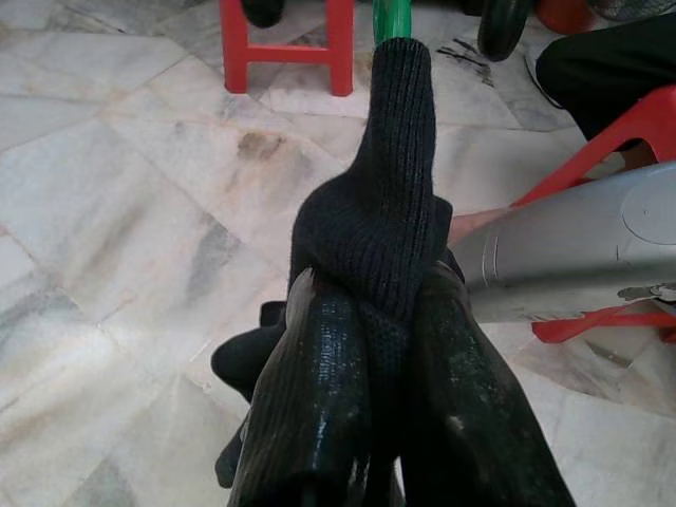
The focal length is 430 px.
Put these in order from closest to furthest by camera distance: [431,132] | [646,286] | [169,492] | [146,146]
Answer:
[431,132] < [646,286] < [169,492] < [146,146]

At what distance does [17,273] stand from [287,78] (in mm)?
793

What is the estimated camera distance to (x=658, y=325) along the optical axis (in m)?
0.925

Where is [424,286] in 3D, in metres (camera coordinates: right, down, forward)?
(0.014, 0.005, 0.069)

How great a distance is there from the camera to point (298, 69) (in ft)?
3.896

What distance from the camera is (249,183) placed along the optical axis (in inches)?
39.52

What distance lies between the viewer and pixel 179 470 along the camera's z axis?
0.738 m

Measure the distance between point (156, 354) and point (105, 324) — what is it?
4.87 inches

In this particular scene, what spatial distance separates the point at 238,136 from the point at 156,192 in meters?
0.242

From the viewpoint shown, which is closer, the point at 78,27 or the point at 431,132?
the point at 431,132

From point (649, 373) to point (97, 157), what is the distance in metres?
1.313

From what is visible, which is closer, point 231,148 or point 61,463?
point 61,463

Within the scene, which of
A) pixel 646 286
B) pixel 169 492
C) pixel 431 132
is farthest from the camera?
pixel 169 492

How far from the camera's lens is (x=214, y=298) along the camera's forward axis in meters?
0.873

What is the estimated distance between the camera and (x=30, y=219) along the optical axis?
915 mm

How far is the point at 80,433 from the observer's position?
0.752 meters

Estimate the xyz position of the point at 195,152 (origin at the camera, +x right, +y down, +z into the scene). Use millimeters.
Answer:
(-349, -244, 1026)

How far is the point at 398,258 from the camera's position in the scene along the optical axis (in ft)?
0.230

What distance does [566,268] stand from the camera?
0.937 feet

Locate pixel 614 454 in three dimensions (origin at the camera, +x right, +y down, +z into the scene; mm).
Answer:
(532, 390, 819)

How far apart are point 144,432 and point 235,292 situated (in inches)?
11.89

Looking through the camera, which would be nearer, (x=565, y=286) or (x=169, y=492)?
(x=565, y=286)

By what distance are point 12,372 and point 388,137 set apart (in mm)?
975
